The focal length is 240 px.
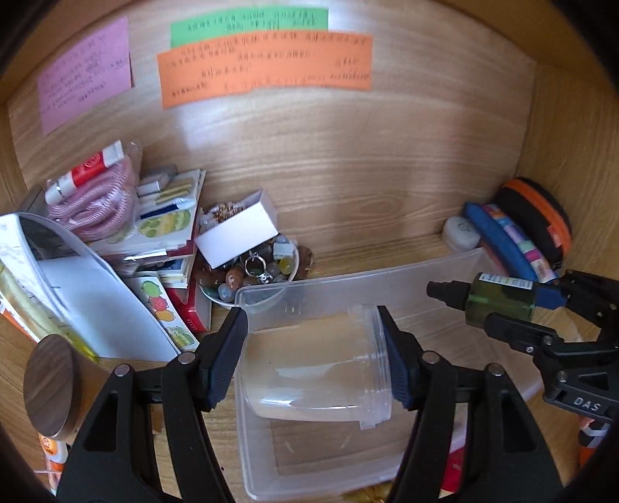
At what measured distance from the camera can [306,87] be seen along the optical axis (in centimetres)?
18.9

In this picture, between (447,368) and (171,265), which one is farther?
(171,265)

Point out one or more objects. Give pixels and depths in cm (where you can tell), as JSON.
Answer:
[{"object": "wooden-lidded cup", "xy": [50, 387]}, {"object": "bottle", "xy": [499, 300], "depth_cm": 11.5}, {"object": "lid", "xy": [380, 367], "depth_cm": 8.2}, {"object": "clear plastic bin", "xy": [348, 279]}, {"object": "white box", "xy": [236, 231], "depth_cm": 19.7}]

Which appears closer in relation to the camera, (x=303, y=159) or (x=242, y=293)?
(x=242, y=293)

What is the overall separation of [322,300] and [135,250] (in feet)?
0.525

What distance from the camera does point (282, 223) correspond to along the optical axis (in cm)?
28.5

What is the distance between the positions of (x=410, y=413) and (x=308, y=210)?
24.8 cm

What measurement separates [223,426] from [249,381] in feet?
0.435

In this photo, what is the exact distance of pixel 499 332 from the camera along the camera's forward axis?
0.108 metres

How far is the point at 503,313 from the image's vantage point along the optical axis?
0.110 meters

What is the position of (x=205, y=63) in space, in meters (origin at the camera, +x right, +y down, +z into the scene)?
(-0.094, -0.170, 0.149)

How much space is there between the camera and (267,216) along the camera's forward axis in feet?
0.641

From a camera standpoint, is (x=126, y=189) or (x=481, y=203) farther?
(x=481, y=203)

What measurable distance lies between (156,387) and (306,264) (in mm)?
242

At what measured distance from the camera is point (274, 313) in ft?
0.687

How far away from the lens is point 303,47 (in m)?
0.159

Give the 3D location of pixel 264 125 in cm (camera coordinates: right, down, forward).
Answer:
(-4.4, -12.3, 20.8)

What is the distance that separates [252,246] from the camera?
20.6cm
